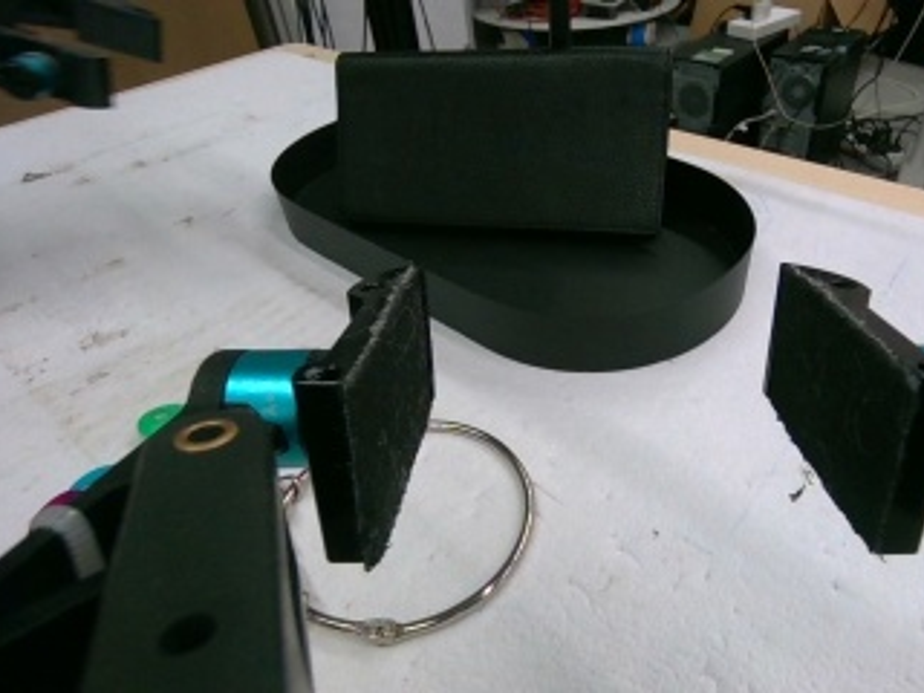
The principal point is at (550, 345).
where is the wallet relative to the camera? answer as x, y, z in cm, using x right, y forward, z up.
(-2.4, 33.4, 11.0)

